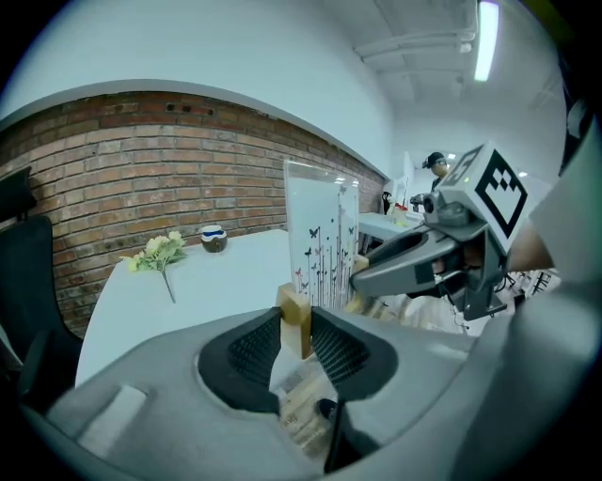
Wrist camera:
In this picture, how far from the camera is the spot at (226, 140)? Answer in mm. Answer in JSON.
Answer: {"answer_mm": 579}
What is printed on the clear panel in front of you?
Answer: Butterflies and thin stems
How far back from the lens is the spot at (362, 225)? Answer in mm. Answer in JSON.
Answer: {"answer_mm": 1301}
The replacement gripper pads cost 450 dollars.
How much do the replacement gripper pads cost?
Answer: The replacement gripper pads cost 450 dollars.
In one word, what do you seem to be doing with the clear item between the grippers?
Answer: Holding
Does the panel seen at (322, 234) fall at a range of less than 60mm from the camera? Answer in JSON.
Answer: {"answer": false}
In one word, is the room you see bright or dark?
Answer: Bright
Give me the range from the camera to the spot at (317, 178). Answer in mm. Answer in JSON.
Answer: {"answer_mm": 108}
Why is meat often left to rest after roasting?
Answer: Resting lets the juices settle back through the meat so it stays moist when cut.
